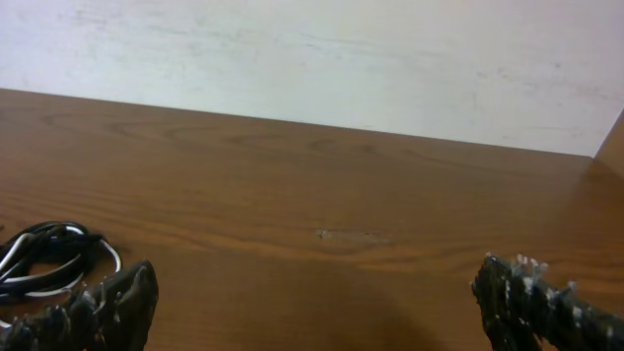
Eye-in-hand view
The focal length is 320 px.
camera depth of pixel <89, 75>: 0.56 m
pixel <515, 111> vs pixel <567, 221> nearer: pixel <567, 221>
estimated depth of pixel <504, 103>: 0.57 m
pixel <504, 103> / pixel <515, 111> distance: 0.03 m
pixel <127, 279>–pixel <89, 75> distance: 0.63 m
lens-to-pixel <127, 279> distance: 0.08 m
